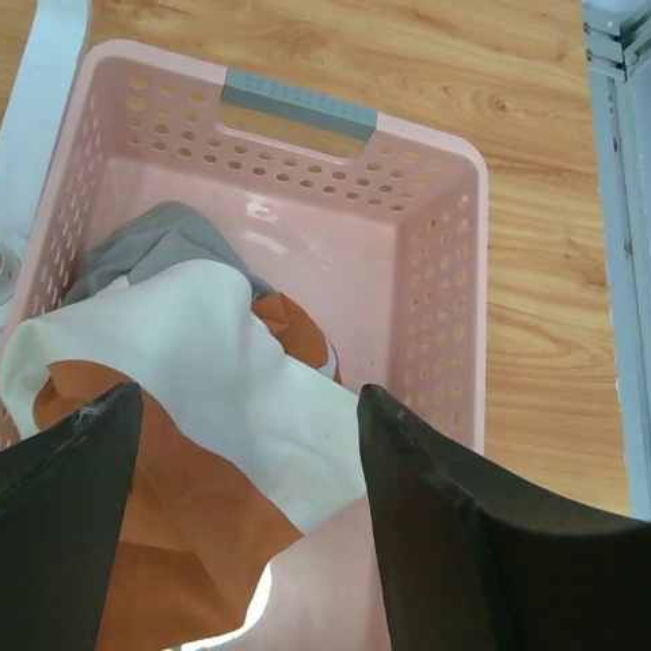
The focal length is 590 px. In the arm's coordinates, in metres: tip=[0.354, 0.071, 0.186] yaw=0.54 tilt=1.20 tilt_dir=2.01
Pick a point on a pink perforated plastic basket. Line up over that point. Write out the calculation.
Pink perforated plastic basket: pixel (461, 170)
Where the gripper would land: (210, 433)
Offset right in the picture ≈ 0.135 m
Offset up in the picture ≈ 0.149 m
Picture right, in the arm's axes = (cos(yaw), sin(yaw)) = (cos(0.54), sin(0.54)) = (0.858, 0.514)
Picture up, in the arm's axes = (-sin(yaw), cos(yaw)) = (-0.514, 0.858)
Move = offset right × picture right + offset up × picture up = 0.135 × (0.858, 0.514) + 0.149 × (-0.514, 0.858) = (0.039, 0.197) m
Goal = tip + move = (0.354, 0.071) + (0.039, 0.197) = (0.393, 0.268) m
Length of the move = √(0.039² + 0.197²) = 0.201 m
Already lined up (within 0.02 m)? 0.201 ≥ 0.02, so no
